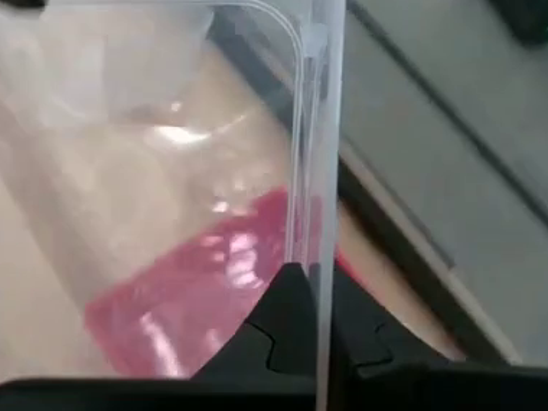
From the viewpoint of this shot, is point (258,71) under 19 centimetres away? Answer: no
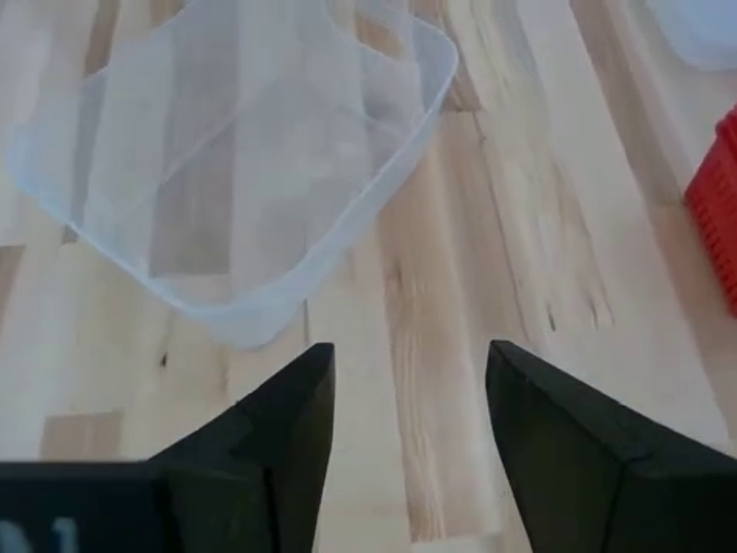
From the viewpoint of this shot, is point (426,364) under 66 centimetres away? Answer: yes
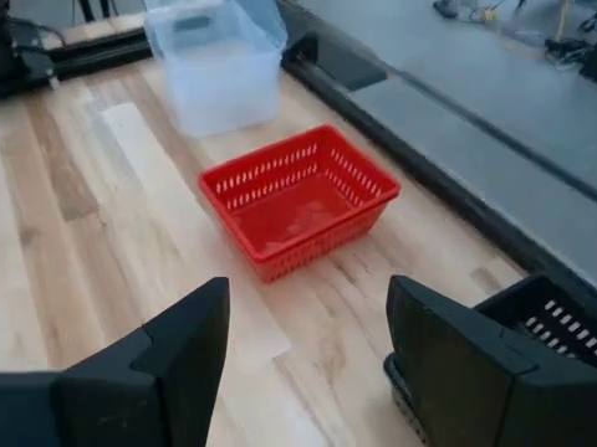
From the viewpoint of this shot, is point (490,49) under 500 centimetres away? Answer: yes
